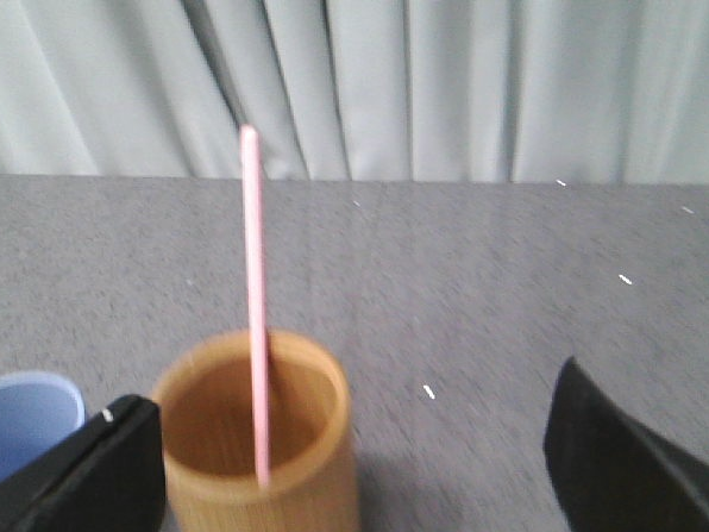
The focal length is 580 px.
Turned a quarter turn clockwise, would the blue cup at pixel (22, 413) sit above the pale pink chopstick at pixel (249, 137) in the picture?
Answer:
Yes.
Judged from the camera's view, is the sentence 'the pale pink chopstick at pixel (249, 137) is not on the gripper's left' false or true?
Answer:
False.
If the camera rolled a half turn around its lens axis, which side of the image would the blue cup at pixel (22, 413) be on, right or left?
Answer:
Right.
